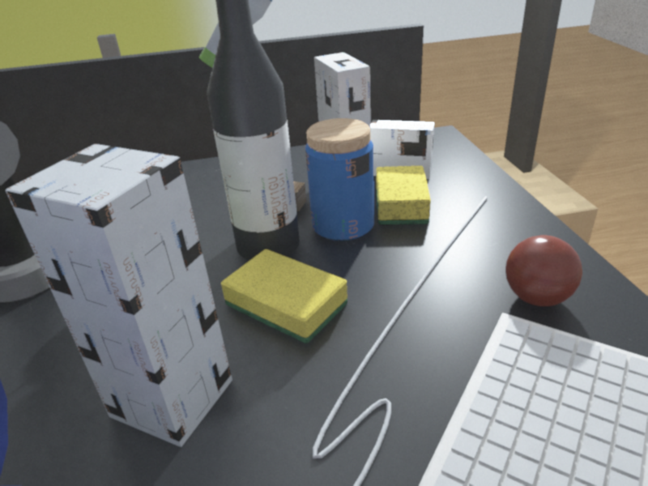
So how far is the sponge @ (x=286, y=294) from the box @ (x=130, y=283)? Answer in centimeters. Round it.
20 centimeters.
The box @ (x=130, y=283) or the spot at pixel (x=390, y=390): which one is farther away from the camera?
The spot at pixel (x=390, y=390).
How far is the spot at pixel (x=198, y=150) from the spot at pixel (x=66, y=306)? Answer in centimeters. Round it.
72 centimeters.
Is the sponge @ (x=286, y=294) nearer than 100 centimeters to the camera or not? True or false?
True.
does the spot at pixel (x=66, y=306) exceed 49 centimeters in distance from the camera
True or false?
False.
Which is closer to the camera if you compare the spot at pixel (x=276, y=138) and the spot at pixel (x=198, y=150)?
The spot at pixel (x=276, y=138).
Give me the depth of the spot at pixel (x=109, y=481). Answer in centimeters. Round it.
37 centimeters.
Estimate depth: the spot at pixel (x=463, y=290). Answer in centimeters. Round it.
52 centimeters.
